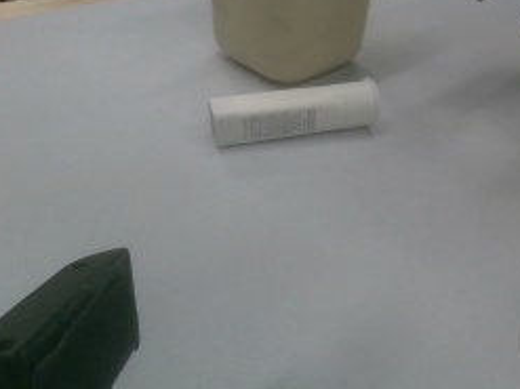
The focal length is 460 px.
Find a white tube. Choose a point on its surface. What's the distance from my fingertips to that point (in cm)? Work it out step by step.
Where the fingertips would meet: at (328, 270), depth: about 11.4 cm
White tube: at (281, 114), depth: about 23.2 cm
Forward = object depth - fingertip depth = 23.2 - 11.4 = 11.8 cm
Right of the fingertips: about -1.4 cm
Down from the fingertips: about -7.1 cm
Total distance = sqrt(forward^2 + right^2 + down^2) = sqrt(11.8^2 + (-1.4)^2 + (-7.1)^2) = 13.8 cm
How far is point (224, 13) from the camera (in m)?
0.280
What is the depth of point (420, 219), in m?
0.207
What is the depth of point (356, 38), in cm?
29.4
